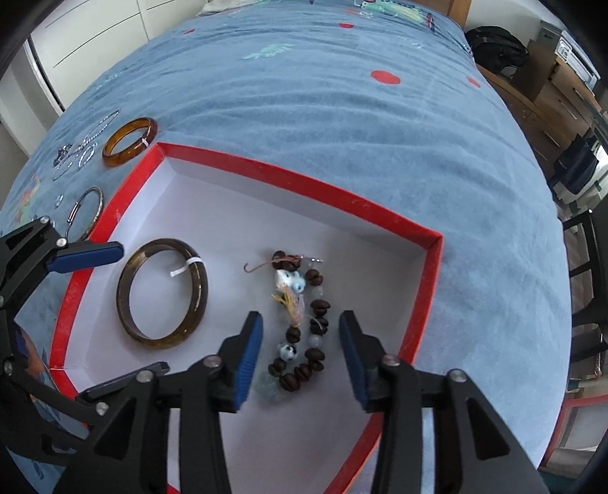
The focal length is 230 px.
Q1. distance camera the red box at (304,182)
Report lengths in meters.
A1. About 0.120 m

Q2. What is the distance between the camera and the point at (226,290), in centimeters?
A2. About 13.6 cm

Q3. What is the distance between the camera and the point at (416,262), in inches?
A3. About 4.9 in

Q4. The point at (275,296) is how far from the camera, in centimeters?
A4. About 13.1 cm

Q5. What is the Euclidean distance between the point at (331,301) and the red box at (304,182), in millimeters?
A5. About 67 mm

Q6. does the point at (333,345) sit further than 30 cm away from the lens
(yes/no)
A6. No

